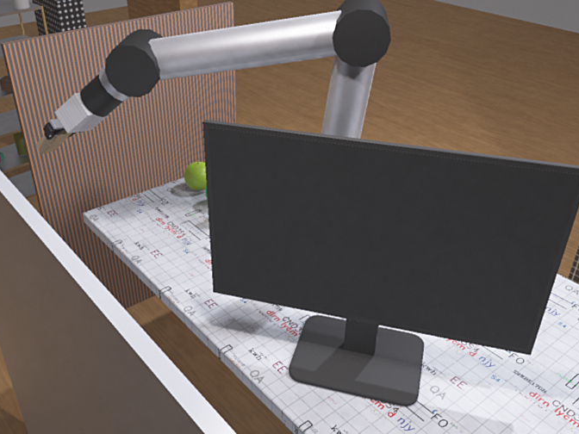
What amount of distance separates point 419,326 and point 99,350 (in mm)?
532

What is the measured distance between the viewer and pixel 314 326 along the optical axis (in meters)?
1.131

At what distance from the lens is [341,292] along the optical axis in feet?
3.295

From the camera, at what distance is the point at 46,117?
64.09 inches

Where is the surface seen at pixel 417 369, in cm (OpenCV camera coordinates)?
(21.9, 26.2, 104.7)

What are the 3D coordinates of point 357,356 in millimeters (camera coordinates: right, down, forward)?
(119, 245, 1071)

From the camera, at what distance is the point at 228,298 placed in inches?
47.59

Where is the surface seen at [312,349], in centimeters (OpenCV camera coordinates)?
(4.1, 23.6, 108.2)

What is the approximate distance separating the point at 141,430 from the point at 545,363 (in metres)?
0.743

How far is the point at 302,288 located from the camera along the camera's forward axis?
40.22 inches

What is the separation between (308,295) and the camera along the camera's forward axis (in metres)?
1.027

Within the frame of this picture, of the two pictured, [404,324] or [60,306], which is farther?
[404,324]

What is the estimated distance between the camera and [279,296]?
3.429 feet

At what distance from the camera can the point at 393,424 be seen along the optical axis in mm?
962

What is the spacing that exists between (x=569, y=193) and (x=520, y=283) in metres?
0.161

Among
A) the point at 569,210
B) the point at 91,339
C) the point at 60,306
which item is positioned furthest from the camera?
the point at 569,210

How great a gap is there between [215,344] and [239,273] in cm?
15.6

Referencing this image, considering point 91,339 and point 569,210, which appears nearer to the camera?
point 91,339

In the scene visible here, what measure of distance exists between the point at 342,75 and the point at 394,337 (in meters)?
0.479

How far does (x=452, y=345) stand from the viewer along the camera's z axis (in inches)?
43.81

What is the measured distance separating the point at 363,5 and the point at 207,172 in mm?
374

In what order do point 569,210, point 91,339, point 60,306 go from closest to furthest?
point 91,339, point 60,306, point 569,210

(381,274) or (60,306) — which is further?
(381,274)
